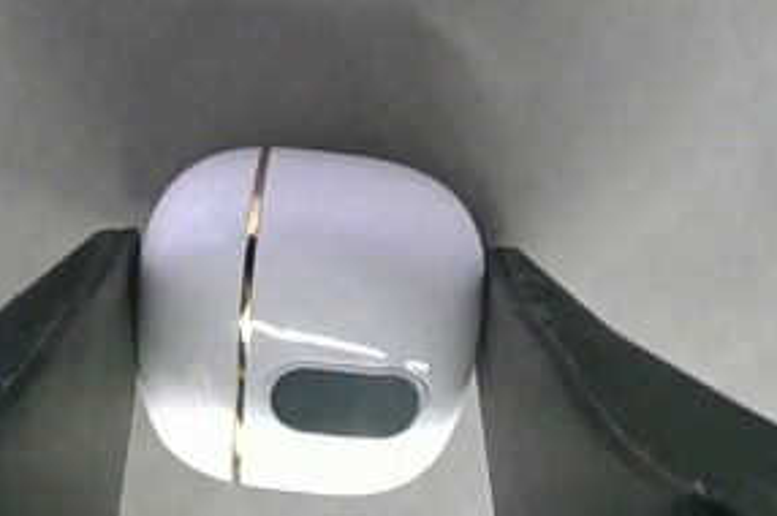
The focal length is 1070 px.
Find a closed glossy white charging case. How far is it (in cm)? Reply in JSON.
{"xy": [311, 327], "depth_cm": 13.1}
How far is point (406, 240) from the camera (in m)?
0.133
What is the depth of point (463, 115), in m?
0.138
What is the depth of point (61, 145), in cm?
14.9
